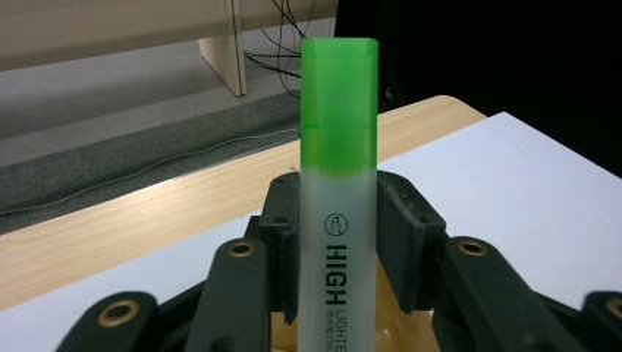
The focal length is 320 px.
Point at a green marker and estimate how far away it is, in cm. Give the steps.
Pixel: (339, 59)
Opposite edges: (301, 194), (374, 195)
Apparent span = √((374 − 301)² + (195 − 194)²) = 73 px
Physical span ≈ 2.1 cm
Depth = focal length × physical span ÷ apparent span = 320 × 2.1 ÷ 73 = 9.2 cm
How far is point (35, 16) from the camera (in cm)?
107.1
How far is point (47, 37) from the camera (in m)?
1.119
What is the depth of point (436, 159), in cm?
37.1
